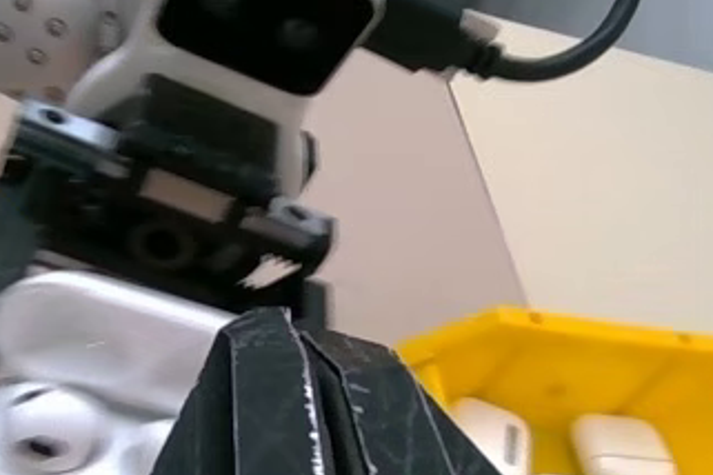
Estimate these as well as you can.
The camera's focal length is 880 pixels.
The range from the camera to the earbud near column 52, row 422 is 14 centimetres.
